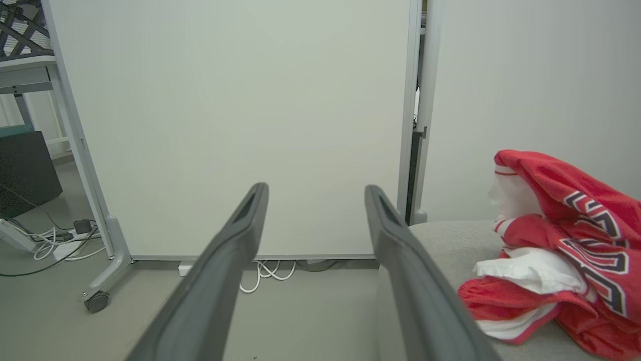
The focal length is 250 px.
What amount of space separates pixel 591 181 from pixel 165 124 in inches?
34.85

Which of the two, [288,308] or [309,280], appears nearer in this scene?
[288,308]

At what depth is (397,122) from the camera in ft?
2.214

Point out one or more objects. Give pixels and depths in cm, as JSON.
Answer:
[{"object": "clothing", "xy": [562, 251], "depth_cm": 24.0}]

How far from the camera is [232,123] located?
2.277ft

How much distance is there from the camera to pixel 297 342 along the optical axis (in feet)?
2.062

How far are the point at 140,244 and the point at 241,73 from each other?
0.699 m

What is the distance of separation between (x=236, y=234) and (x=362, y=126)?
0.641m

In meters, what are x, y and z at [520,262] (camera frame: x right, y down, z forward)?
(0.204, 0.084, 0.240)

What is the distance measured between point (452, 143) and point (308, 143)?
406 millimetres

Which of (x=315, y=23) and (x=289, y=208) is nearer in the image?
(x=315, y=23)

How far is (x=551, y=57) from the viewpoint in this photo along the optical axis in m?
0.590

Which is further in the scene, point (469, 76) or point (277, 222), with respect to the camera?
point (277, 222)

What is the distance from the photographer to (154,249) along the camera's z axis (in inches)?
33.91

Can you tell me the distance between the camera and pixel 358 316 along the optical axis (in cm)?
69.5

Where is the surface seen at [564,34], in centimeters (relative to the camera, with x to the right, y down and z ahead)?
(61.3, -36.2, 56.9)

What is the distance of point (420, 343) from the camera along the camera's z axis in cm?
5.5

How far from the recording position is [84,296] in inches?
27.87
